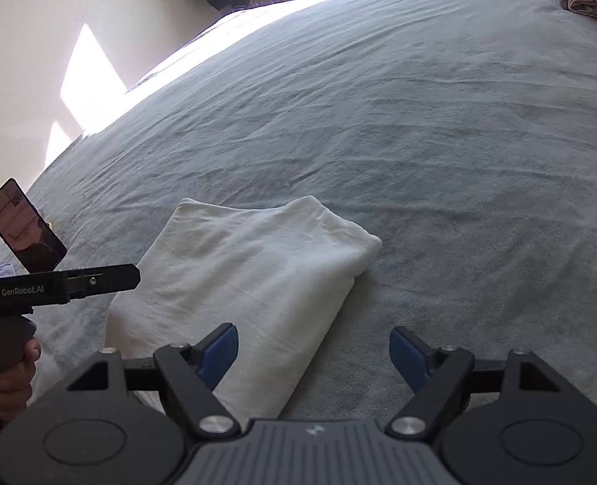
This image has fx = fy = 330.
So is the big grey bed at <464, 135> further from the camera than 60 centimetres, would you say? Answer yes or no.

No

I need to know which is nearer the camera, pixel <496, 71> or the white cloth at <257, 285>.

The white cloth at <257, 285>

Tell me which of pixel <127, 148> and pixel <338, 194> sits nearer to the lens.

Pixel <338, 194>

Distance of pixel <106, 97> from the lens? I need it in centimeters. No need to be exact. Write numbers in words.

One hundred fifty-two centimetres

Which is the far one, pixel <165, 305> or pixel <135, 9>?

Pixel <135, 9>

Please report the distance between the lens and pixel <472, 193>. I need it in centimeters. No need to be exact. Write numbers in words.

Twenty-two centimetres

